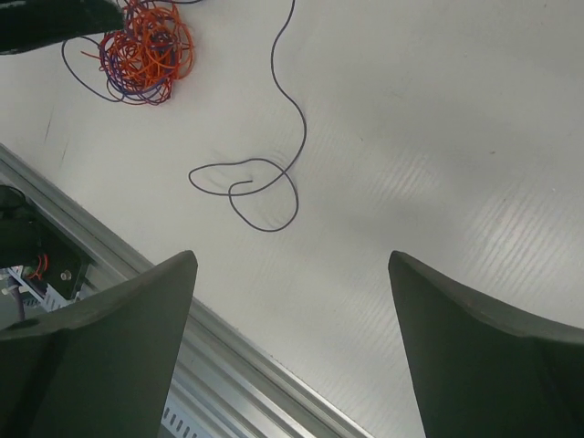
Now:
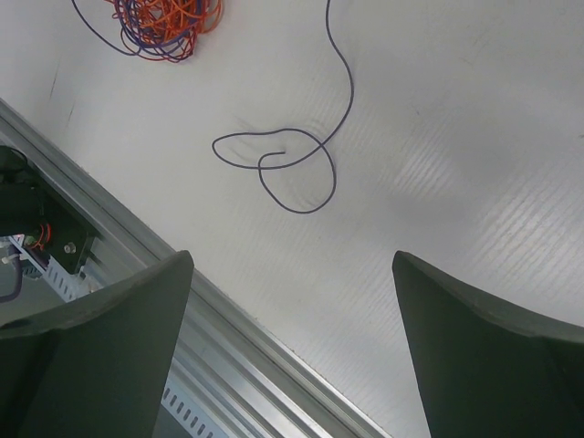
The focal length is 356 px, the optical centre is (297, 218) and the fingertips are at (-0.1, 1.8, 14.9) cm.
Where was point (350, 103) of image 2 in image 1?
[305, 135]
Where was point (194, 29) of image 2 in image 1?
[171, 76]
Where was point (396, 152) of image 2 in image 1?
[347, 174]
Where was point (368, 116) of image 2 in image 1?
[320, 144]
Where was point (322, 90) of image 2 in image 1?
[281, 124]
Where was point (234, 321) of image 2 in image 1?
[217, 332]
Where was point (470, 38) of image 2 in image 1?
[397, 77]
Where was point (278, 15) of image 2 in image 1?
[241, 63]
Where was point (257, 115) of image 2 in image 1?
[227, 148]
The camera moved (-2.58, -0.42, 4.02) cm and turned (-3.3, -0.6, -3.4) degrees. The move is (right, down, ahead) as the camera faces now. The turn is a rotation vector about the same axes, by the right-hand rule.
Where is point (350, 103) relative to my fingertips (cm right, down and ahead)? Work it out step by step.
Same point in image 1: (305, 135)
Lens distortion: small
Without the rotation = (305, 135) rotated by (3.3, 0.6, 3.4) degrees = (314, 114)
Disparity in x = 314 - 350 = -36 px
Pixels from centre = 314 - 297 = 17 px
Depth = (focal length * move right - pixels from centre * move ahead) / disparity = (356 * (-2.58) - 17 * 4.02) / (-36) = (-918.48 - 68.34) / (-36) = -986.82 / (-36) = 27.4 cm
Right of the camera = (x - centre x) * depth / focal length = (350 - 297) * 27.4 / 356 = 4.1 cm
Down from the camera = (y - centre y) * depth / focal length = (103 - 218) * 27.4 / 356 = -8.9 cm
Offset = (right, down, depth) - fingertips = (4.1, -8.9, 27.4) - (-0.1, 1.8, 14.9) = (4.2, -10.7, 12.5) cm
Would closing now pinch that exact spot? no
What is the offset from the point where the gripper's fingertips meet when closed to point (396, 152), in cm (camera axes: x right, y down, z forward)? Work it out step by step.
Same point in image 1: (347, 174)
Lens distortion: small
Without the rotation = (347, 174) rotated by (3.3, 0.6, 3.4) degrees = (354, 156)
Disparity in x = 354 - 396 = -42 px
Pixels from centre = 354 - 297 = 57 px
Depth = (focal length * move right - pixels from centre * move ahead) / disparity = (356 * (-2.58) - 57 * 4.02) / (-42) = (-918.48 - 229.14) / (-42) = -1147.62 / (-42) = 27.3 cm
Right of the camera = (x - centre x) * depth / focal length = (396 - 297) * 27.3 / 356 = 7.6 cm
Down from the camera = (y - centre y) * depth / focal length = (152 - 218) * 27.3 / 356 = -5.1 cm
Offset = (right, down, depth) - fingertips = (7.6, -5.1, 27.3) - (-0.1, 1.8, 14.9) = (7.7, -6.9, 12.4) cm
Would closing now pinch that exact spot? no
